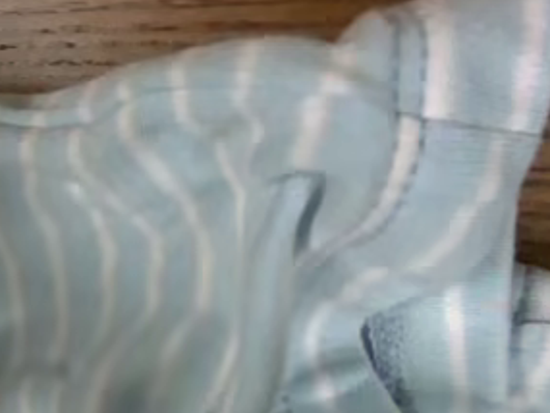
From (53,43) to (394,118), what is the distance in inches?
2.47

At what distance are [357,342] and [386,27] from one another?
0.048 m

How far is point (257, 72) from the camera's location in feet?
0.310

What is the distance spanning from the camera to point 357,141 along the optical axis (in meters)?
0.092

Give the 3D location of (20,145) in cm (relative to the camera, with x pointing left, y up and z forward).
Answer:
(4.7, 1.1, 11.1)

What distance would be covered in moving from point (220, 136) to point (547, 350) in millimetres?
62

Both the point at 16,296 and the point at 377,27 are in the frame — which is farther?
the point at 16,296

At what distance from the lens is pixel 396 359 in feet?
0.339

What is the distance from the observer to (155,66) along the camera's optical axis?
103 millimetres

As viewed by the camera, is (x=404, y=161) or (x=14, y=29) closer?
(x=404, y=161)

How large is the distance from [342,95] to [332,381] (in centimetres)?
4.5

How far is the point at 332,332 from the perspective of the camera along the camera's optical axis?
0.330ft

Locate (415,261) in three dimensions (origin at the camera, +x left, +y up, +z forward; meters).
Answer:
(-0.021, -0.008, 0.096)

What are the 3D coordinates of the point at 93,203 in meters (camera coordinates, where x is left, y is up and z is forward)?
(0.033, 0.001, 0.111)

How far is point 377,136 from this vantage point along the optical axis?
9.1 centimetres

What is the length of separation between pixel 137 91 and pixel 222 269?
33 millimetres

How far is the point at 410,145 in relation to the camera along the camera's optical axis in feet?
0.296

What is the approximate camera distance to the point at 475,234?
9.4 cm

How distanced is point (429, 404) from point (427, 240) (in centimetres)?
2.9

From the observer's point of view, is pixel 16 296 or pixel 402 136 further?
pixel 16 296

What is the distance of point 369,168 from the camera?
93mm
